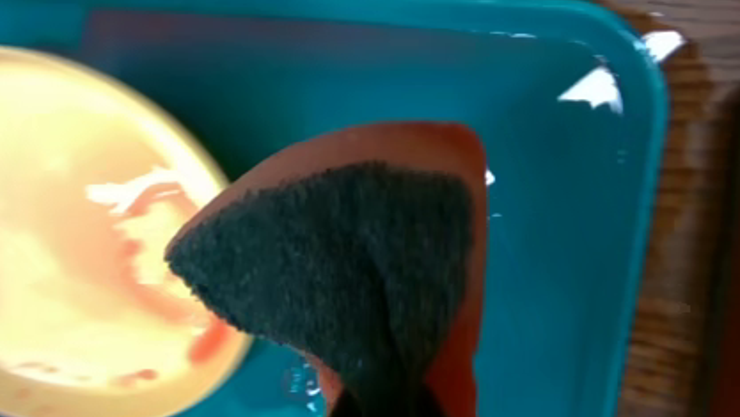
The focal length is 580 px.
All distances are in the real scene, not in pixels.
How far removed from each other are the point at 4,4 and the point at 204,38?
138mm

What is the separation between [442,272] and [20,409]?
0.29 meters

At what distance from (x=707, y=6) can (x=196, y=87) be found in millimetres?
249

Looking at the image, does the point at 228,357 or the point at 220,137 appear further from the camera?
the point at 220,137

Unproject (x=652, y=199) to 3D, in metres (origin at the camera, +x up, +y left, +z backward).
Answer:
(0.004, -0.120, -0.241)

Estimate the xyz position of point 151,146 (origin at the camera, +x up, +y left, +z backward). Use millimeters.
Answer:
(26, 91, -244)

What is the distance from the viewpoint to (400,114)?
28.0 centimetres

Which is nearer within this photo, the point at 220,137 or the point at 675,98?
the point at 675,98

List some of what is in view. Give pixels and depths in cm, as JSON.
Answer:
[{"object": "sponge", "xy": [354, 268], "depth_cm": 9.3}, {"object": "plate", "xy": [16, 233], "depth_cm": 26.8}]

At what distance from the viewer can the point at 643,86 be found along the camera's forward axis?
0.24m

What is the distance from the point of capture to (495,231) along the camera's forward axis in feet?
0.90

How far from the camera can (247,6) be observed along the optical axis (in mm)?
294

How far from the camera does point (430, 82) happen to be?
274 mm

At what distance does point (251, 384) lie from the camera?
0.33 m

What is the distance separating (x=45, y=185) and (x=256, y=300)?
0.20 m

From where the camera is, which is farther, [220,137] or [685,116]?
[220,137]

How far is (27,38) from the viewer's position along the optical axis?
344 mm

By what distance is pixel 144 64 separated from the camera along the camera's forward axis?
0.32 meters
